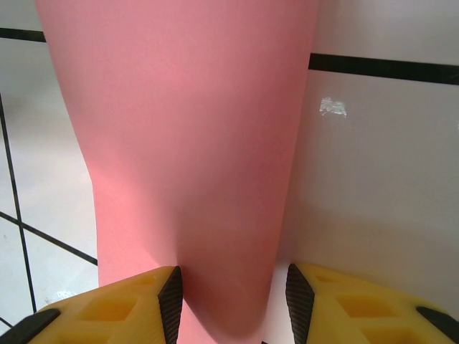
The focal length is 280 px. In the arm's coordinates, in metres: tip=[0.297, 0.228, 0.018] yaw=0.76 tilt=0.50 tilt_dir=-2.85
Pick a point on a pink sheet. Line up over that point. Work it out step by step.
Pink sheet: at (182, 89)
Spot straight below the gripper: (235, 279)
Offset right in the picture: about -0.014 m
Offset up in the picture: about 0.060 m
Picture right, in the arm's axes = (cos(yaw), sin(yaw)) = (cos(0.76), sin(0.76)) = (0.725, 0.689)
Picture up, in the arm's axes = (-sin(yaw), cos(yaw)) = (-0.689, 0.725)
Move = offset right * picture right + offset up * picture up = -0.014 * (0.725, 0.689) + 0.060 * (-0.689, 0.725) = (-0.051, 0.034) m
New position = tip + move = (0.297, 0.228) + (-0.051, 0.034) = (0.246, 0.262) m
Distance to move = sqrt((-0.051)^2 + 0.034^2) = 0.061 m
Lined up before the move (within 0.02 m)? 0.061 >= 0.02, so no
